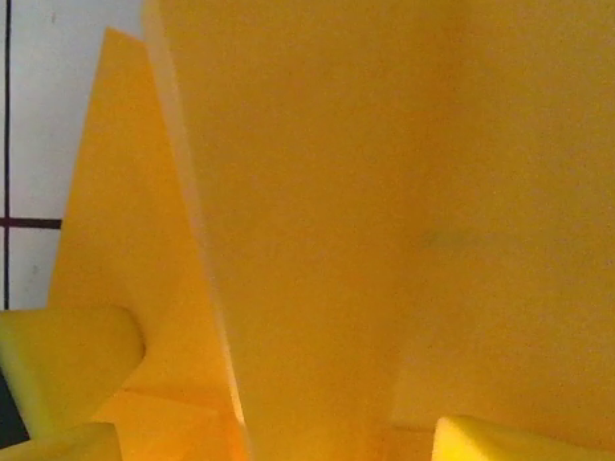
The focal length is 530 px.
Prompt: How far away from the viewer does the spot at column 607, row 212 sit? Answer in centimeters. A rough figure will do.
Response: around 10 cm

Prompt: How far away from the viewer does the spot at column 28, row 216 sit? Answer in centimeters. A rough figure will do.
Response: around 20 cm

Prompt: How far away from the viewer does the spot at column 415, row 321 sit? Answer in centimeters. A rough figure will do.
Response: around 12 cm

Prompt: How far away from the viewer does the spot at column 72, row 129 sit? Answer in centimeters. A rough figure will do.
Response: around 18 cm

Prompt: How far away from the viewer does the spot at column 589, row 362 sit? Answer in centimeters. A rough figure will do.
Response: around 10 cm

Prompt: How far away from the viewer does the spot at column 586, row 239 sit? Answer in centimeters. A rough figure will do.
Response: around 10 cm

